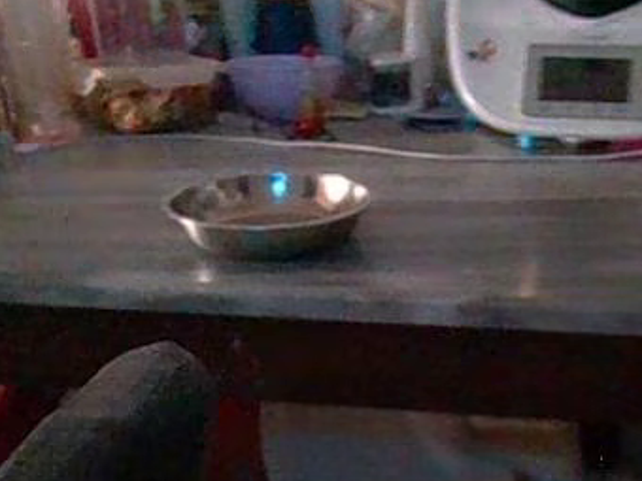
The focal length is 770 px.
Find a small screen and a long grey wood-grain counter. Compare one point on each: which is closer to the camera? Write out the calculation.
Small screen: pixel (586, 80), depth ~ 73.4 cm
Long grey wood-grain counter: pixel (552, 251), depth ~ 48.8 cm
Depths: 48.8 < 73.4
Closer to the camera: long grey wood-grain counter
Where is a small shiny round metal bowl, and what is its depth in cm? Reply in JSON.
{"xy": [267, 210], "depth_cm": 54.3}
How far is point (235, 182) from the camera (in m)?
0.540
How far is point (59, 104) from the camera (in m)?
0.793
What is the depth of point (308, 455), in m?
0.916
